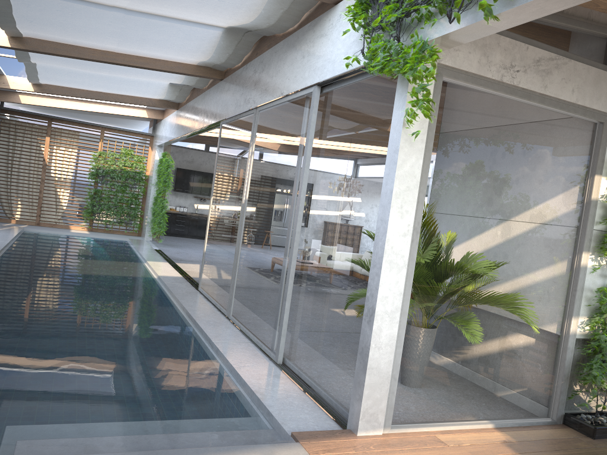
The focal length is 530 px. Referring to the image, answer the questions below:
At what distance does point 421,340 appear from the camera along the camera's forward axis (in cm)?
388

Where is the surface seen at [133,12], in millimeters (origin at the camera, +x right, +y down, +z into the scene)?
(-2023, -2551, 6241)

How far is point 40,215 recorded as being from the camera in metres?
14.9

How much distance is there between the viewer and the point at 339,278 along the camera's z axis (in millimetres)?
4360

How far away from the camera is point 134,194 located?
15654mm

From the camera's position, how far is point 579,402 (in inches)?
185

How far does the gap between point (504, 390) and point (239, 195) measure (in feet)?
13.4

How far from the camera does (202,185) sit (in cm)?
1799

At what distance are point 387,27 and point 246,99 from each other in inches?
150

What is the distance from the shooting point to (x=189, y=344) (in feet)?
18.4

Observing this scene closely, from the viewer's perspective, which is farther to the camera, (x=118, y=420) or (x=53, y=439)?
(x=118, y=420)

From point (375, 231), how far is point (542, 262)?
1560mm

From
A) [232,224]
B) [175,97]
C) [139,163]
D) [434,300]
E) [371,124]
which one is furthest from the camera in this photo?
[139,163]

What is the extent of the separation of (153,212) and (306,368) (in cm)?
1103

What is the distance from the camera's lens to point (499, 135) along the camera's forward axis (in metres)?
3.99

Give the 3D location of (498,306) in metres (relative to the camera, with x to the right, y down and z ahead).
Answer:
(1.54, 0.62, 4.14)

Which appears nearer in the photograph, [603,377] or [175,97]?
[603,377]

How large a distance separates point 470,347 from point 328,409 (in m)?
1.21

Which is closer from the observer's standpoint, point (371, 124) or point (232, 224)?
point (371, 124)

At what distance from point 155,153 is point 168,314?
30.9 feet

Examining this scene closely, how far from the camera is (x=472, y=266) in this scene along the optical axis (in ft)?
13.1

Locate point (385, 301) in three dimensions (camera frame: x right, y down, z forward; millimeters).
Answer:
(571, 517, 3656)

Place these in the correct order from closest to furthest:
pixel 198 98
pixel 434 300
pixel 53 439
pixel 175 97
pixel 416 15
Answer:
pixel 53 439
pixel 416 15
pixel 434 300
pixel 198 98
pixel 175 97
